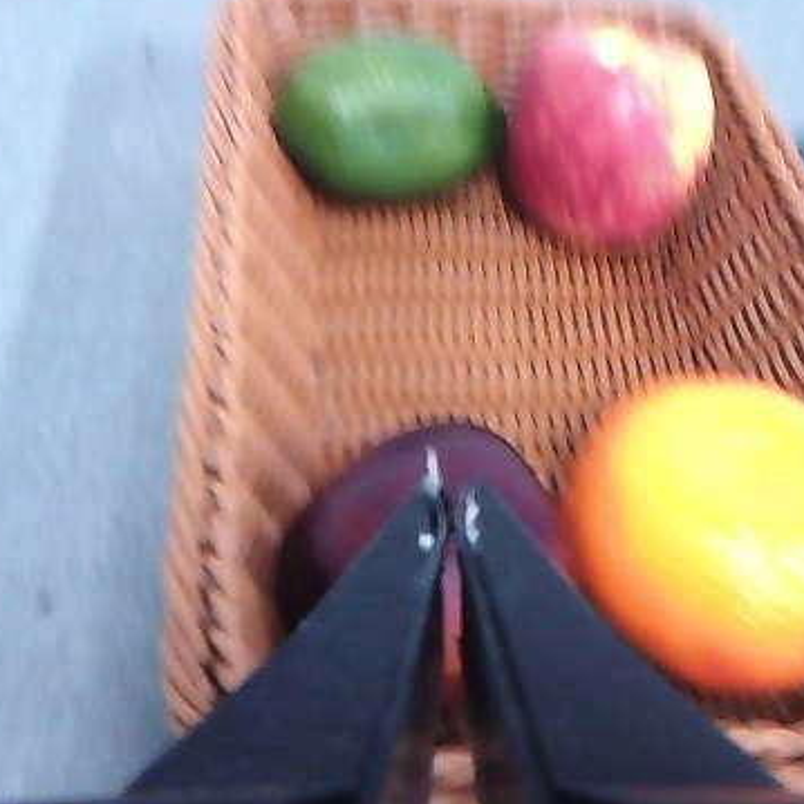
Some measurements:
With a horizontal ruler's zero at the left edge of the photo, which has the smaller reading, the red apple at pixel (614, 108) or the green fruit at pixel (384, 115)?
the green fruit
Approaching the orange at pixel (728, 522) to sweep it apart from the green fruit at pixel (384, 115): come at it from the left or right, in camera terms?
left
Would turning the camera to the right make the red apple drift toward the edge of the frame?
no
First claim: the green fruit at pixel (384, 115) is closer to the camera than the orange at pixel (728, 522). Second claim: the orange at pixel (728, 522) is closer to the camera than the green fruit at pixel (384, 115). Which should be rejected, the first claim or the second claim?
the first claim
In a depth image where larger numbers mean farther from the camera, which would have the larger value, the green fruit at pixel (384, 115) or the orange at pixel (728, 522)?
the green fruit
